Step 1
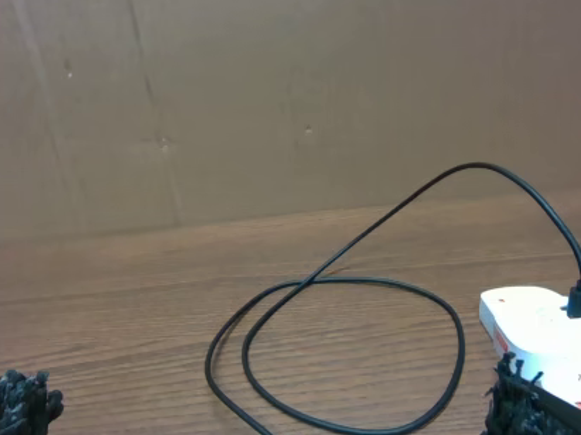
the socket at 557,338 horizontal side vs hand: right
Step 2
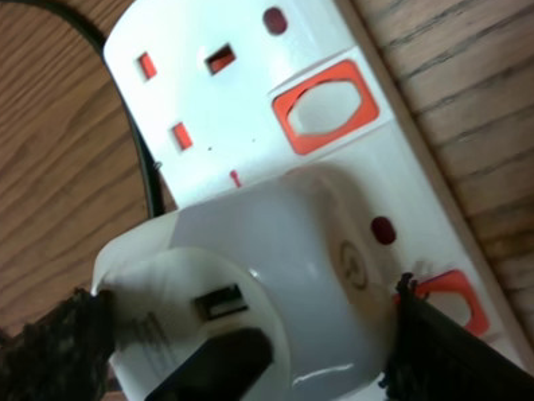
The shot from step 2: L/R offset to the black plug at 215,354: left 0.007 m
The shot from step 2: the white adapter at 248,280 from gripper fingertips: 0.021 m
